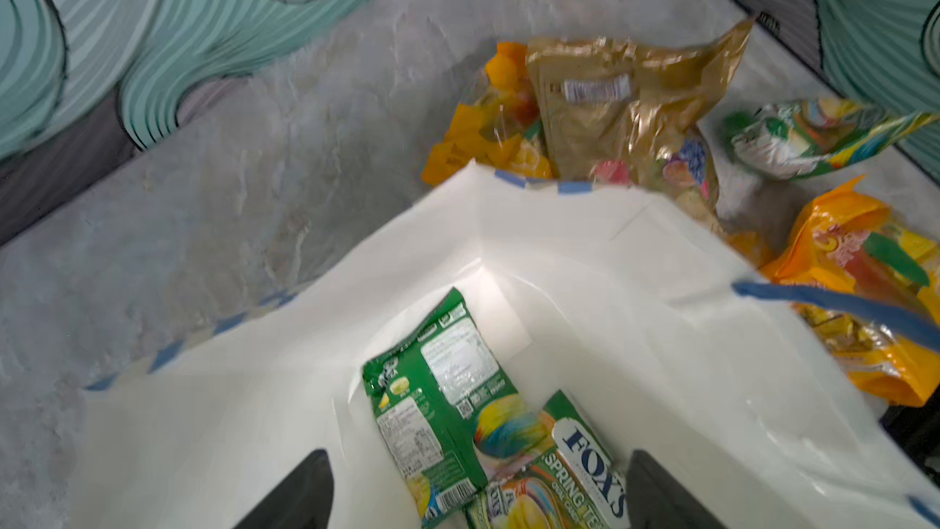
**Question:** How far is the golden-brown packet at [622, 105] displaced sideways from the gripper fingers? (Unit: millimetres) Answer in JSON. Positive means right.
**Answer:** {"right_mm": 134}

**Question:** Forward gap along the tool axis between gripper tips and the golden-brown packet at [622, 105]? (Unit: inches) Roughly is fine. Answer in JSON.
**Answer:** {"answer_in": 11}

